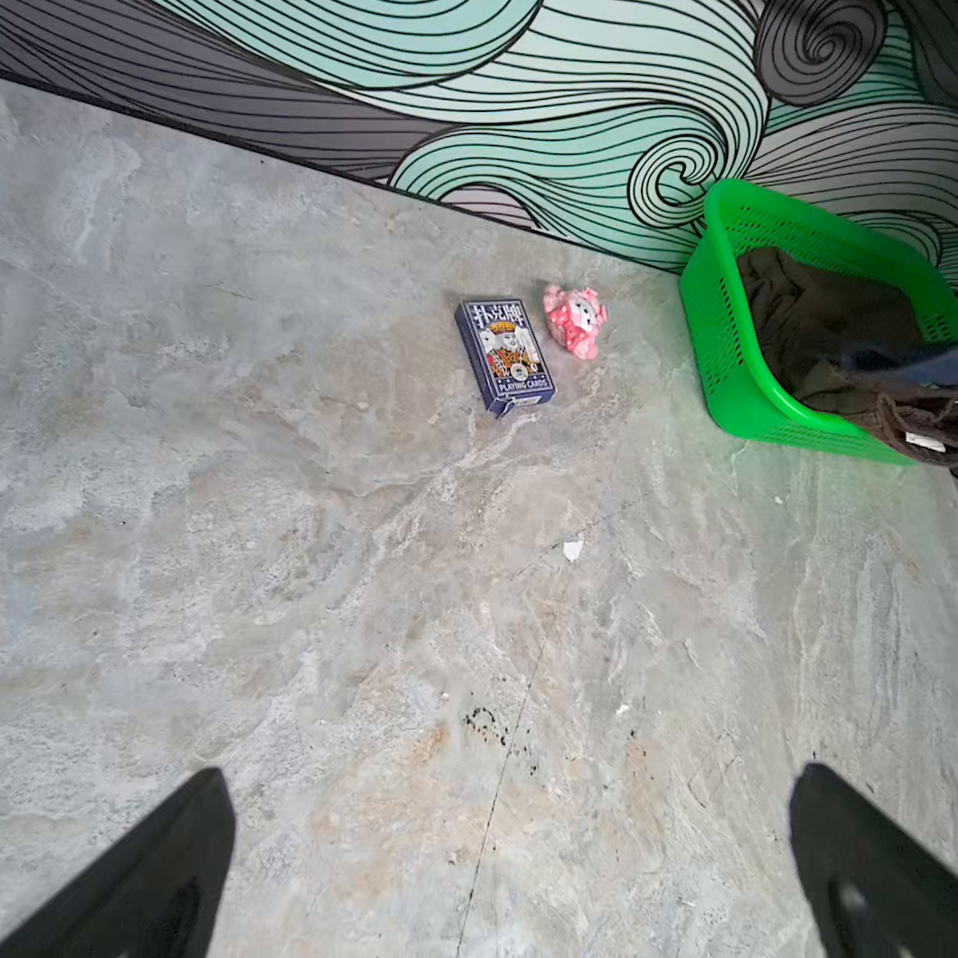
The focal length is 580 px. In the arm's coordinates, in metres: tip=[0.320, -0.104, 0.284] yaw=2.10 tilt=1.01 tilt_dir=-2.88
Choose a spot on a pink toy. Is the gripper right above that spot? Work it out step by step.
Pink toy: pixel (578, 315)
Spot straight below the gripper: (309, 793)
Gap right in the image: about 0.166 m
Gap up in the image: about 0.336 m
Image right, in the arm's axes = (cos(yaw), sin(yaw)) = (cos(2.10), sin(2.10)) = (-0.505, 0.863)
Image up, in the arm's axes = (-sin(yaw), cos(yaw)) = (-0.863, -0.505)
Move = gap right * image right + gap up * image up = 0.166 * (-0.505, 0.863) + 0.336 * (-0.863, -0.505) = (-0.374, -0.026) m
Target = tip + move = (0.320, -0.104) + (-0.374, -0.026) = (-0.054, -0.130) m
Distance to move = sqrt((-0.374)^2 + (-0.026)^2) = 0.375 m
Lined up (within 0.02 m)? 0.375 >= 0.02, so no
